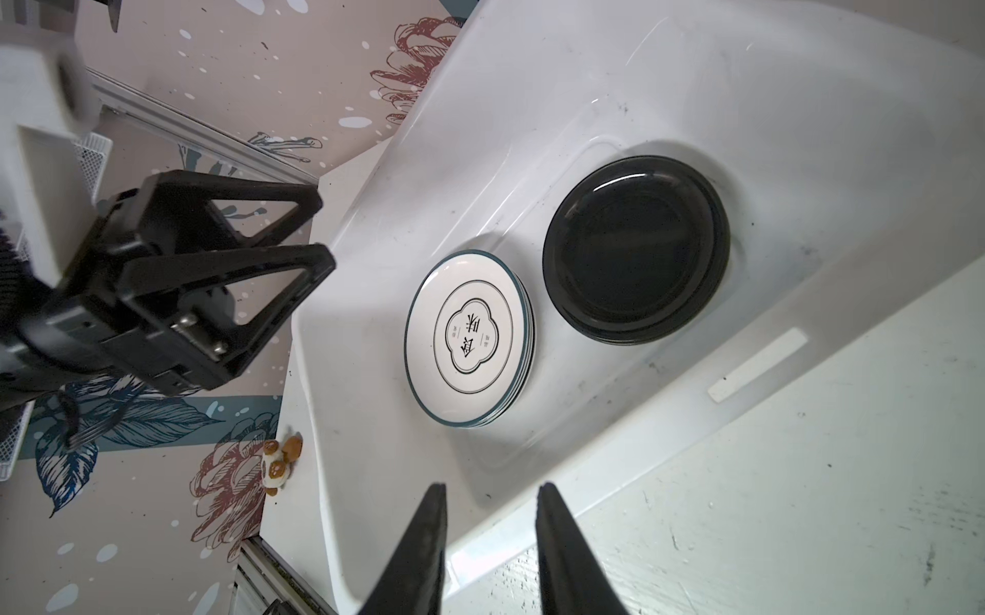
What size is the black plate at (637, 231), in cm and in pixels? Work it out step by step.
Physical span ~ 14.9 cm
Edges: (574, 188), (698, 312)
Span in the image = sqrt((698 - 574)**2 + (312 - 188)**2) = 175 px
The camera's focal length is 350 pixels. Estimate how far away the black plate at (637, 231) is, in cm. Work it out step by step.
Distance = focal length * physical span / span in the image = 350 * 14.9 / 175 = 29.8 cm
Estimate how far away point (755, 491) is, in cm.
23.3
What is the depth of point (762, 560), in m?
0.23
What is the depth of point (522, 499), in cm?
17.9
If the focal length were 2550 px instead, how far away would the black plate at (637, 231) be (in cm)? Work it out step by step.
Distance = focal length * physical span / span in the image = 2550 * 14.9 / 175 = 217.1 cm
